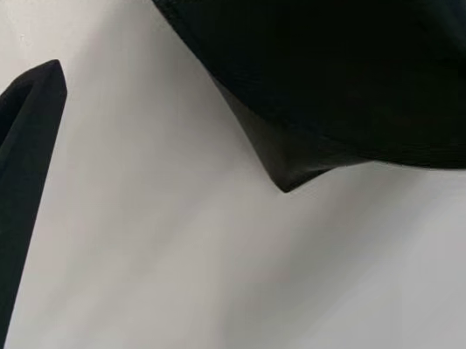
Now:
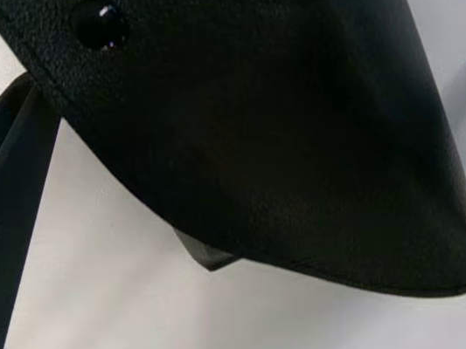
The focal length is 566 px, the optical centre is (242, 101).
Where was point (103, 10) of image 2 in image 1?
out of view
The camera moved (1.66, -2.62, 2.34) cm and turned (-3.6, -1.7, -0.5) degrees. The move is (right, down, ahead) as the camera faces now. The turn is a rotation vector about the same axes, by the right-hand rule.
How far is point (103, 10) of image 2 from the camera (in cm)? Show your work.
Same point in image 1: out of view, so can't triangulate
Estimated depth ≈ 8.7 cm
